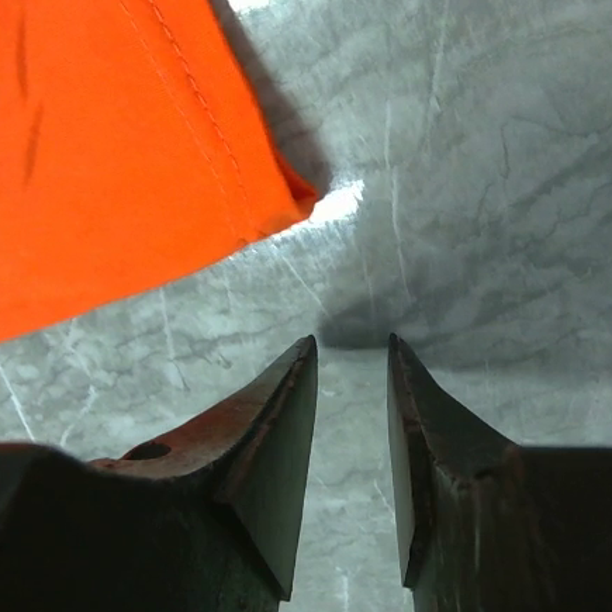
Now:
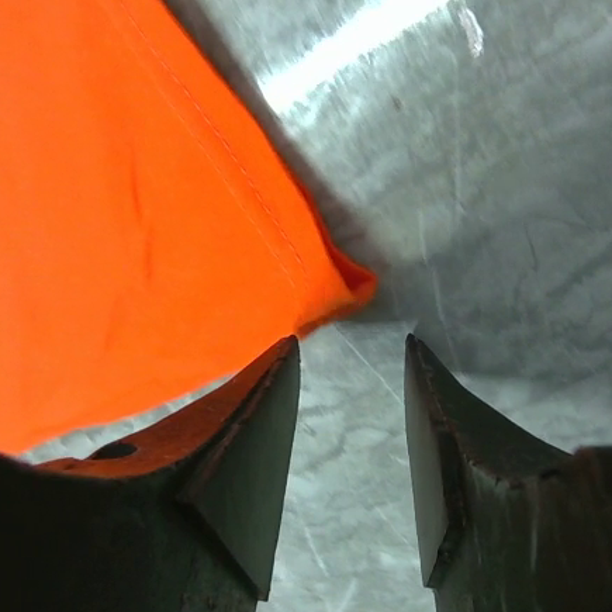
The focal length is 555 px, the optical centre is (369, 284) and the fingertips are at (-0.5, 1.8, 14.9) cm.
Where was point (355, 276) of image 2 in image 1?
[302, 184]
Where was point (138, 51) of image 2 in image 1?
out of view
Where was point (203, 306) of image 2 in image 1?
[104, 211]
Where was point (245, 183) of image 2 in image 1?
[178, 65]
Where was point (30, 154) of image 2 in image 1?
out of view
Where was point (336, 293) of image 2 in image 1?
[277, 204]
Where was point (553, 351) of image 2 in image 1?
[509, 267]
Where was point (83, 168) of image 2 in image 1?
out of view
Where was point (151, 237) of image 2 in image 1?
[38, 122]
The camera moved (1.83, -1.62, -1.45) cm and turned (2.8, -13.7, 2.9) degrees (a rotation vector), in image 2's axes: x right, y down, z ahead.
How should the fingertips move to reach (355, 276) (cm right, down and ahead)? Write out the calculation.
Same point in image 1: (302, 184)
Lens distortion: small
With the camera's turn undone = (302, 184) rotated by (-2.8, 13.7, -2.9) degrees = (431, 212)
Disparity in x = 431 - 355 = 76 px
Pixels from centre = 431 - 369 = 62 px
Depth = (focal length * move right - pixels from centre * move ahead) / disparity = (555 * 1.83 - 62 * (-1.45)) / 76 = (1015.65 - (-89.9)) / 76 = 1105.55 / 76 = 14.5 cm
Right of the camera = (x - centre x) * depth / focal length = (355 - 369) * 14.5 / 555 = -0.4 cm
Down from the camera = (y - centre y) * depth / focal length = (276 - 284) * 14.5 / 555 = -0.2 cm
From the fingertips = (right, down, depth) - fingertips = (-0.4, -0.2, 14.5) - (-0.5, 1.8, 14.9) = (0.1, -2.0, -0.4) cm
Is that point where the fingertips would close? maybe
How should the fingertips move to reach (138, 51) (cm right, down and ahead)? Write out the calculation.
Same point in image 1: out of view, so can't triangulate
Depth ≈ 13.7 cm
Right of the camera = (x - centre x) * depth / focal length = (138 - 369) * 13.7 / 555 = -5.7 cm
Down from the camera = (y - centre y) * depth / focal length = (51 - 284) * 13.7 / 555 = -5.8 cm
From the fingertips = (right, down, depth) - fingertips = (-5.7, -5.8, 13.7) - (-0.5, 1.8, 14.9) = (-5.2, -7.6, -1.2) cm
Is that point where the fingertips would close? no
